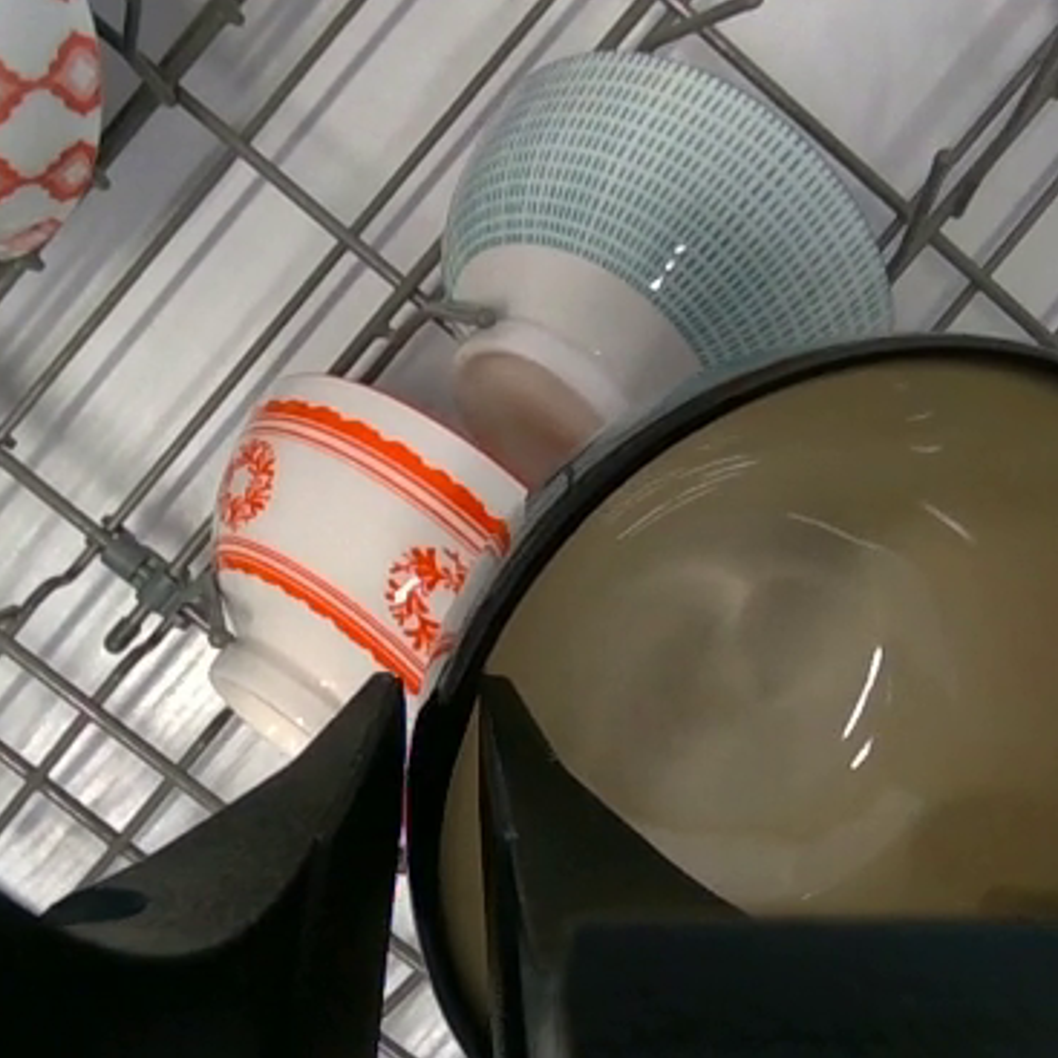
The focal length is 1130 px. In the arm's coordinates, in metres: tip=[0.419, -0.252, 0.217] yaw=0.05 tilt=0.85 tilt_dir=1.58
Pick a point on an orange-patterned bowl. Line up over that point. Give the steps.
Orange-patterned bowl: pixel (361, 511)
Going straight down, the gripper lands at: (438, 697)
Offset right in the picture ≈ -0.015 m
Offset up in the picture ≈ 0.025 m
Picture right, in the arm's axes = (cos(yaw), sin(yaw)) = (cos(0.05), sin(0.05)) = (0.999, 0.050)
Picture up, in the arm's axes = (-sin(yaw), cos(yaw)) = (-0.050, 0.999)
Move = offset right · picture right + offset up · picture up = -0.015 · (0.999, 0.050) + 0.025 · (-0.050, 0.999) = (-0.016, 0.024) m
Target = tip + move = (0.419, -0.252) + (-0.016, 0.024) = (0.403, -0.228) m
Distance to move = √((-0.016)² + 0.024²) = 0.029 m
Lined up before moving (within 0.02 m)? 0.029 ≥ 0.02, so no
